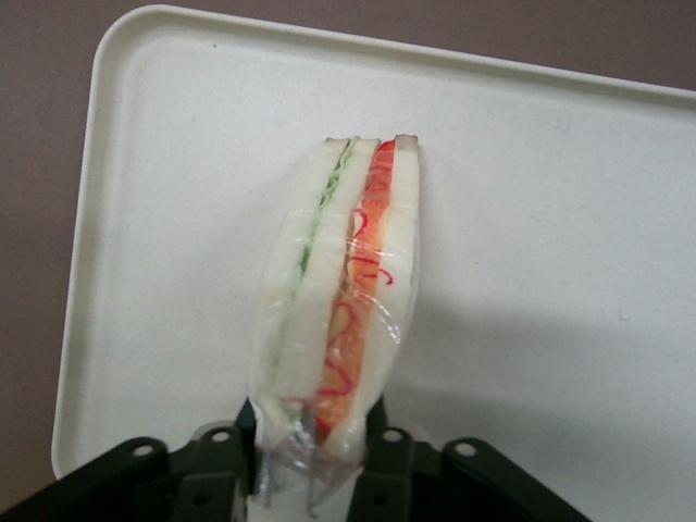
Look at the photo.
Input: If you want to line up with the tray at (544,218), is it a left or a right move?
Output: right
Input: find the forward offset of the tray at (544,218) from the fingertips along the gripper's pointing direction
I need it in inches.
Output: approximately 2.1 in
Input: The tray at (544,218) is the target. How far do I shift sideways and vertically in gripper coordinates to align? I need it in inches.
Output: 4.2 in right, then 2.7 in up
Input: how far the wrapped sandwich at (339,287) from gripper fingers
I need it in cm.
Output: approximately 5.9 cm
